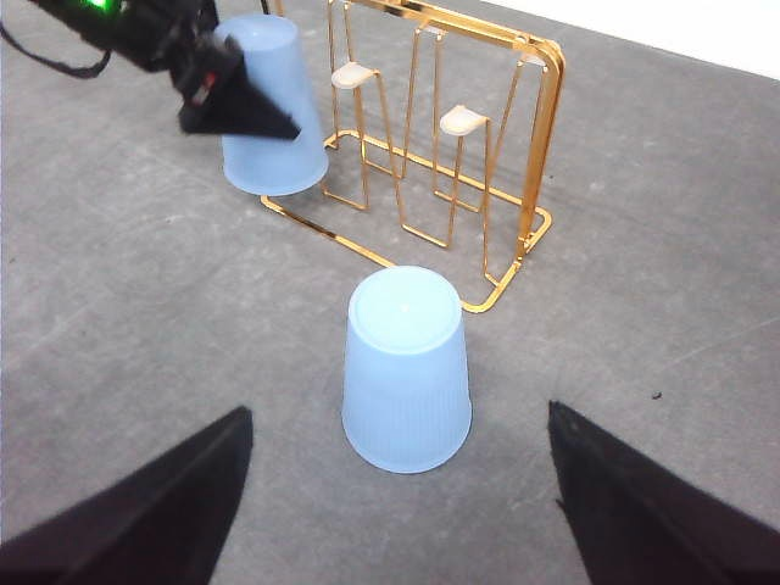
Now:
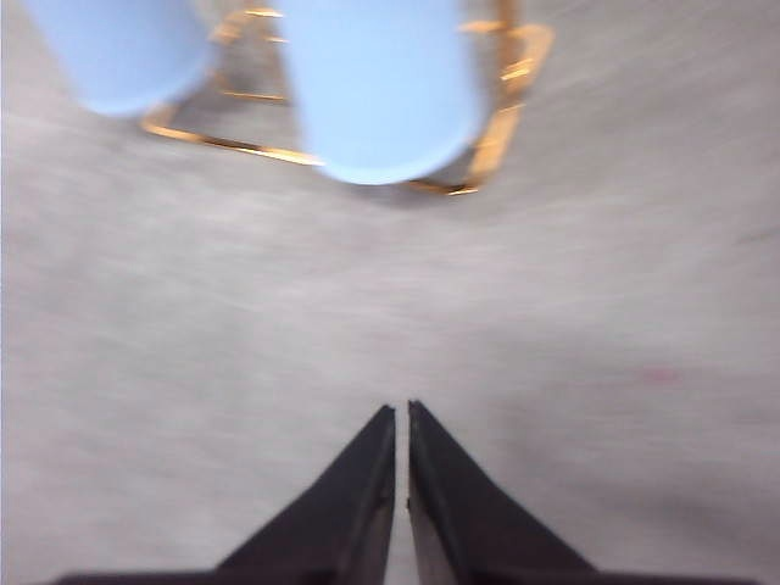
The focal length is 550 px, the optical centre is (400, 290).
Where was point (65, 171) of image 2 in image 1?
[197, 215]
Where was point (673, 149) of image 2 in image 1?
[616, 323]
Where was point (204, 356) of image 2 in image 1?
[277, 376]
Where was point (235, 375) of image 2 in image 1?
[296, 395]
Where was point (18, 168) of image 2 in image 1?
[161, 202]
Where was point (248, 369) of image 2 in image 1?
[305, 393]
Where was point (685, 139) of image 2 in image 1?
[626, 319]
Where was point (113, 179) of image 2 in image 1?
[232, 233]
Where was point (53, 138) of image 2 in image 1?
[190, 187]
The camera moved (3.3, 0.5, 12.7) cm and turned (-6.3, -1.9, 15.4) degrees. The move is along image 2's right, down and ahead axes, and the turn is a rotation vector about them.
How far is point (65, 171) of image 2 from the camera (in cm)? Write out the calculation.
Match in image 1: (197, 215)
Lens distortion: small
With the camera's turn undone = (197, 215) rotated by (6.3, 1.9, -15.4) degrees = (194, 209)
Shift in x = 194 − 65 = 129 px
Pixels from centre = 194 − 400 = -206 px
Depth = (focal length × move right − pixels from centre × move ahead) / shift = (550 × 3.3 − (-206) × 12.7) / 129 = (1815 − (-2616.2)) / 129 = 4431.2 / 129 = 34.4 cm
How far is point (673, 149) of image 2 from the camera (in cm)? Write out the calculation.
Match in image 1: (616, 323)
Lens distortion: small
With the camera's turn undone = (616, 323) rotated by (6.3, 1.9, -15.4) degrees = (631, 201)
Shift in y = 201 − 149 = 52 px
Pixels from centre = 201 − 290 = -89 px
Depth = (focal length × move down − pixels from centre × move ahead) / shift = (550 × 0.5 − (-89) × 12.7) / 52 = (275 − (-1130.3)) / 52 = 1405.3 / 52 = 27.0 cm
